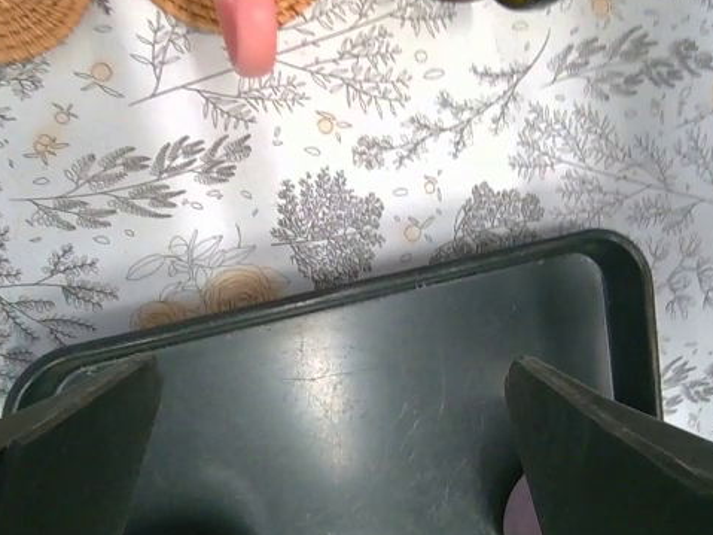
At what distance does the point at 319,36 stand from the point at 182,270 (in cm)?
13.3

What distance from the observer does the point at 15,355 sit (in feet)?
0.884

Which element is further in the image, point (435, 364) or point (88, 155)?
point (435, 364)

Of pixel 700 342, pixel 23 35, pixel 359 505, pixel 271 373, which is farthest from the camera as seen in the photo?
pixel 700 342

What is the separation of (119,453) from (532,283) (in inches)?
10.32

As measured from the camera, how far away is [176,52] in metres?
0.274

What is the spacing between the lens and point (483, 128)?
317 millimetres

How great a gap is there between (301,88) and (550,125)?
0.459 feet

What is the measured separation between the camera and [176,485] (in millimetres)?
295

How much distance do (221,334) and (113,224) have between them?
74 mm

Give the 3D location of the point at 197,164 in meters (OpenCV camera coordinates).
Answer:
(-0.077, -0.050, 0.282)

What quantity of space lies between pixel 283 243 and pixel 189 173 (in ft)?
0.187

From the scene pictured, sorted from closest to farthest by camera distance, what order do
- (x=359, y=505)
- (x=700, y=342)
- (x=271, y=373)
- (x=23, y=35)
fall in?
(x=23, y=35)
(x=271, y=373)
(x=359, y=505)
(x=700, y=342)

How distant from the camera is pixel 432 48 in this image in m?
0.305

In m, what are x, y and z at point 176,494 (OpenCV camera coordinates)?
(-0.095, 0.119, 0.295)

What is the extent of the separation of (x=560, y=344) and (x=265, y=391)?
0.574 ft

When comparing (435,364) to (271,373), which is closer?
(271,373)

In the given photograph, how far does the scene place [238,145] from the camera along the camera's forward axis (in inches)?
11.25

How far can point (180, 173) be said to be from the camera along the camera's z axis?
0.919 ft

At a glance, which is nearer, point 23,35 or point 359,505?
point 23,35

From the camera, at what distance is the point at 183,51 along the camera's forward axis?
27.5 cm

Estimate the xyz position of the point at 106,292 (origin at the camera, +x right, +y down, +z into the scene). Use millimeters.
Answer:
(-121, 12, 277)

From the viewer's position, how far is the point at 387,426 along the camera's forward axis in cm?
32.2
